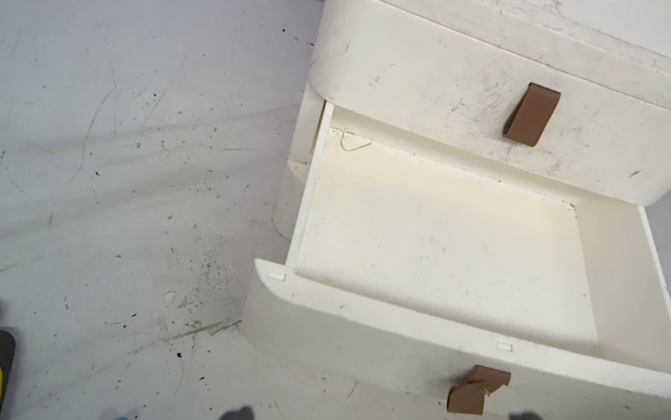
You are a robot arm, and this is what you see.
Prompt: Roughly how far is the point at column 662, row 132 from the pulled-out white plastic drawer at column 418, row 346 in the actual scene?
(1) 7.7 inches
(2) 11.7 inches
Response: (1) 7.7 inches

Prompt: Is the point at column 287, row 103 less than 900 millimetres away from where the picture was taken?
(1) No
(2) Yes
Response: (2) Yes

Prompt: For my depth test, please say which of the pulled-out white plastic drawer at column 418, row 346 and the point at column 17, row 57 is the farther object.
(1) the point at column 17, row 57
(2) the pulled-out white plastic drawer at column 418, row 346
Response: (1) the point at column 17, row 57

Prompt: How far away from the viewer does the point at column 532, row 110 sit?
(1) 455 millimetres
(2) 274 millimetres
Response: (2) 274 millimetres

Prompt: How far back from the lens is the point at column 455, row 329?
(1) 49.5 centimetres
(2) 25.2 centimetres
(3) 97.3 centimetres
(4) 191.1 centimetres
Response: (2) 25.2 centimetres

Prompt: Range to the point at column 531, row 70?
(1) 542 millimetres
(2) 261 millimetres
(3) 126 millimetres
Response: (2) 261 millimetres

